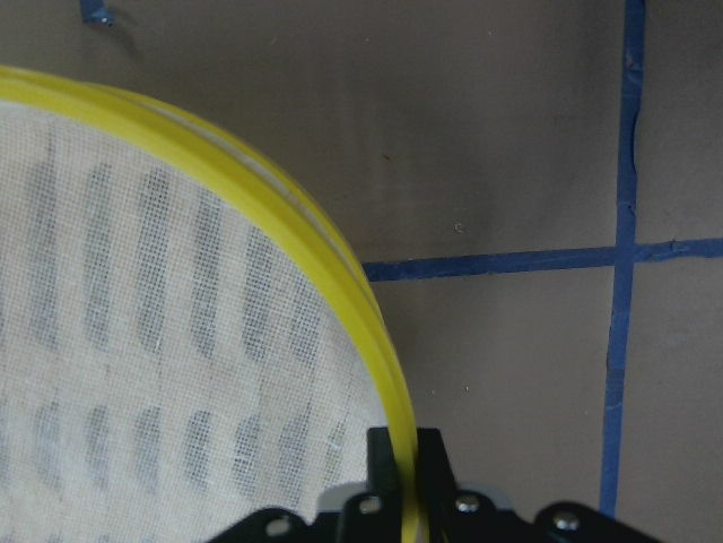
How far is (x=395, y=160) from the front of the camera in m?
0.25

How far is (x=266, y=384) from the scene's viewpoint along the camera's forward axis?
0.536 ft

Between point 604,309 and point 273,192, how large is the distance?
207 mm

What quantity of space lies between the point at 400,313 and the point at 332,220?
0.190ft

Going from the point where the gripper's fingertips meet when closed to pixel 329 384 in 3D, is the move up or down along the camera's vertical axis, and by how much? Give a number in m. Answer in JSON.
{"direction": "up", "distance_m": 0.023}

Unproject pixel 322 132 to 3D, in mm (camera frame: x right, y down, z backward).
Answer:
(-19, -64, -242)

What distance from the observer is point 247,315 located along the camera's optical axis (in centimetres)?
15.7

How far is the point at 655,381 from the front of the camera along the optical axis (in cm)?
27.9

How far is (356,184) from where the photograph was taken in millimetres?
248

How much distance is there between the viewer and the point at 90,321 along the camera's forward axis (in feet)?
0.52

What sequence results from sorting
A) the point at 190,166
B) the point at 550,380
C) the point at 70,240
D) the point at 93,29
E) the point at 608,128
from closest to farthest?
the point at 190,166, the point at 70,240, the point at 93,29, the point at 608,128, the point at 550,380

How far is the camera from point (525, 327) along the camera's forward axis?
26.8 cm

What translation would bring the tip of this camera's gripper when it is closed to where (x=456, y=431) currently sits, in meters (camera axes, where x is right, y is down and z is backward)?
(0.038, 0.027, -0.120)

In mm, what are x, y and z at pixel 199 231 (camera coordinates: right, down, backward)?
(-47, -12, -151)

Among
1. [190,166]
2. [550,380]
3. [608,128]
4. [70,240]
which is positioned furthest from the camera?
[550,380]

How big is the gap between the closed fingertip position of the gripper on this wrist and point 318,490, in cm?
3.1

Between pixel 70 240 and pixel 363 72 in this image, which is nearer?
pixel 70 240

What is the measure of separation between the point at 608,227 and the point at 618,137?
0.142ft

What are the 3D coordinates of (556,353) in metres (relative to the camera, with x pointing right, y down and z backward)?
(0.100, 0.042, -0.273)

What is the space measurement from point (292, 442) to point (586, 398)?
0.594 ft

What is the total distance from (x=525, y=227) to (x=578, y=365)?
0.08 m

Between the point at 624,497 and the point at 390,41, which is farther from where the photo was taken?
the point at 624,497

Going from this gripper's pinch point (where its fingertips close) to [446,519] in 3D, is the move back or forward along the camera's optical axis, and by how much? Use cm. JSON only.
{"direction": "back", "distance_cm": 5.1}

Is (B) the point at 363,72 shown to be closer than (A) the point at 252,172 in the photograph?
No

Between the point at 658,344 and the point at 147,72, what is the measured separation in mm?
283

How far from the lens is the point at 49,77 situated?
12.2 centimetres

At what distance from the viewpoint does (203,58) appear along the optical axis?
23.2 cm
